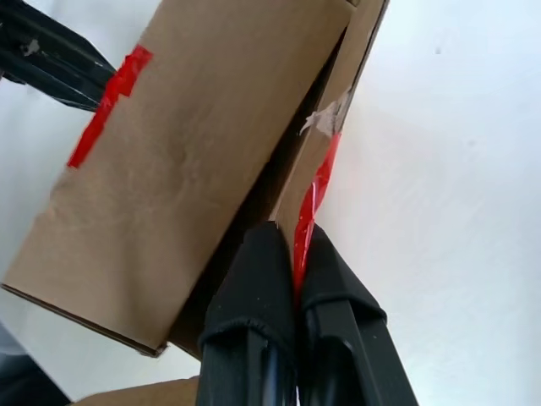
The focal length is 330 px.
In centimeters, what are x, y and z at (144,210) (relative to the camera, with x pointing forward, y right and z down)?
(10.7, -3.9, 0.3)

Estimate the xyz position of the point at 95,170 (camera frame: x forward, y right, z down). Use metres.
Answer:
(0.106, -0.054, -0.010)

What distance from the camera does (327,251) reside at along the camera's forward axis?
0.07 meters

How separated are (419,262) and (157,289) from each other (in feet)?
0.47

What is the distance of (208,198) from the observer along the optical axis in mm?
110

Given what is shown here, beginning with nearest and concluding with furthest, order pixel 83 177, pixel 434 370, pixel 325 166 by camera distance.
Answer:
1. pixel 325 166
2. pixel 83 177
3. pixel 434 370

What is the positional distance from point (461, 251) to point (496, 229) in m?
0.02

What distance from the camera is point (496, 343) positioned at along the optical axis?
17.1 cm

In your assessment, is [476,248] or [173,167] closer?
[173,167]

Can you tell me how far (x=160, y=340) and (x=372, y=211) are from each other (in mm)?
133

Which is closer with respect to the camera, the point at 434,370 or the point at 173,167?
the point at 173,167

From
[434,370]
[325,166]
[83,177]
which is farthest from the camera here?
[434,370]

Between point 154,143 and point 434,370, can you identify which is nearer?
point 154,143

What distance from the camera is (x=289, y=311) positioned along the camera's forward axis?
0.199 ft

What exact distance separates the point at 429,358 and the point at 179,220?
15.6 cm

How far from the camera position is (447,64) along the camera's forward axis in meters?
0.19

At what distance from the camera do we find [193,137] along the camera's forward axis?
0.11 meters

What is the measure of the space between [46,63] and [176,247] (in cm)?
10.9

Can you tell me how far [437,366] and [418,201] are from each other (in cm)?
8.9

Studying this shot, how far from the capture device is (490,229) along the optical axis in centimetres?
17.7

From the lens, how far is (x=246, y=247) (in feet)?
0.24

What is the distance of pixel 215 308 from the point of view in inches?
2.38

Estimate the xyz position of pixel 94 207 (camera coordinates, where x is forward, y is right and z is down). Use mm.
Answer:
(105, -54, 2)
